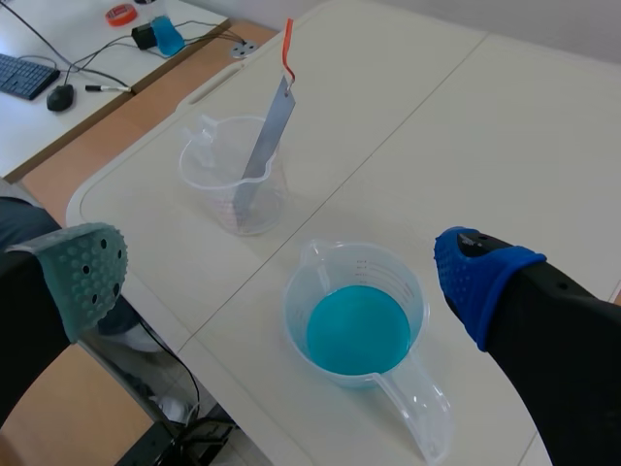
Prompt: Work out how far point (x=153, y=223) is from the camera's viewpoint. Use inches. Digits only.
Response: 16.3

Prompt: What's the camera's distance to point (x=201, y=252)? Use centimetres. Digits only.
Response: 38.4

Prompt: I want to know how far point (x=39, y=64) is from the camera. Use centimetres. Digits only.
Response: 103.6

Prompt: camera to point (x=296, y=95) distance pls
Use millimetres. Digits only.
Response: 495

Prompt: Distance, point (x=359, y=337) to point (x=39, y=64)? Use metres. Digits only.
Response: 1.218

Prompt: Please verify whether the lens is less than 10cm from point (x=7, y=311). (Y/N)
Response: Y

